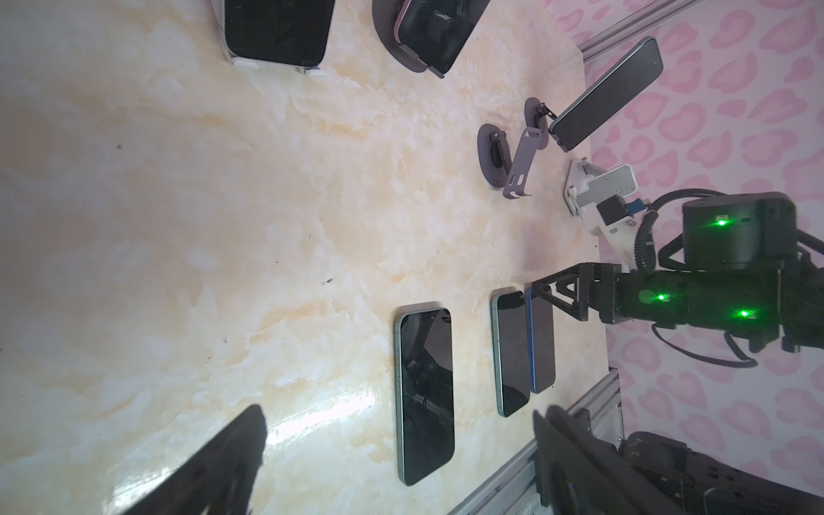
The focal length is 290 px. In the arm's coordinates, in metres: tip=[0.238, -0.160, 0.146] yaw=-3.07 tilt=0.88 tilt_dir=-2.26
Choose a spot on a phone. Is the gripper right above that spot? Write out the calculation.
Phone: at (425, 401)
Spot straight below the gripper: (267, 358)
Error right in the picture ≈ 0.144 m
Error up in the picture ≈ -0.055 m
Picture right, in the arm's axes = (cos(yaw), sin(yaw)) = (cos(-3.07), sin(-3.07)) = (-0.997, -0.072)
Picture up, in the arm's axes = (-sin(yaw), cos(yaw)) = (0.072, -0.997)
Move = error right × picture right + error up × picture up = 0.144 × (-0.997, -0.072) + (-0.055) × (0.072, -0.997) = (-0.148, 0.044) m
Target = tip + move = (0.238, -0.160) + (-0.148, 0.044) = (0.090, -0.116) m
Distance to move = √((-0.148)² + 0.044²) = 0.154 m
Lined up (within 0.02 m)? 0.154 ≥ 0.02, so no
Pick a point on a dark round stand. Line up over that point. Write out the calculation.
Dark round stand: at (384, 31)
Spot straight below the gripper: (267, 358)
Error right in the picture ≈ 0.093 m
Error up in the picture ≈ 0.285 m
Picture right, in the arm's axes = (cos(yaw), sin(yaw)) = (cos(-3.07), sin(-3.07)) = (-0.997, -0.072)
Picture up, in the arm's axes = (-sin(yaw), cos(yaw)) = (0.072, -0.997)
Move = error right × picture right + error up × picture up = 0.093 × (-0.997, -0.072) + 0.285 × (0.072, -0.997) = (-0.072, -0.291) m
Target = tip + move = (0.238, -0.160) + (-0.072, -0.291) = (0.166, -0.451) m
Distance to move = √((-0.072)² + (-0.291)²) = 0.300 m
Lined up already (within 0.02 m)? 0.300 ≥ 0.02, so no
